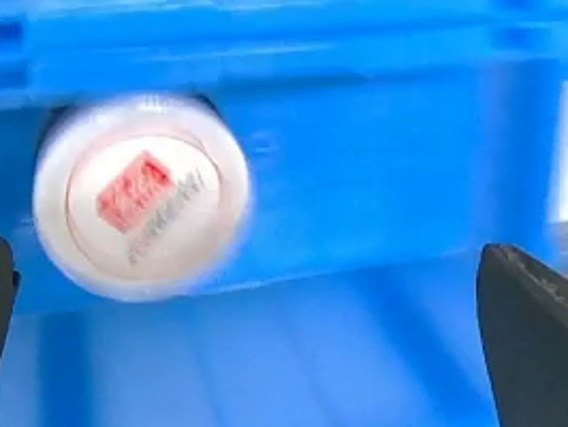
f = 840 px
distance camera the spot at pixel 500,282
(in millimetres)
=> Roughly 135 mm from the viewpoint.
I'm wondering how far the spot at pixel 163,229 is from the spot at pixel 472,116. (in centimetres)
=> About 17.3 cm apart.
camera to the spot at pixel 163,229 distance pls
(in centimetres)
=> Depth: 23.6 cm.
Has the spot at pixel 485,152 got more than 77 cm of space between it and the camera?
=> No.
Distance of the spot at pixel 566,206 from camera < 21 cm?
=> No.
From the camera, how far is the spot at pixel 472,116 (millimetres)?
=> The depth is 357 mm.
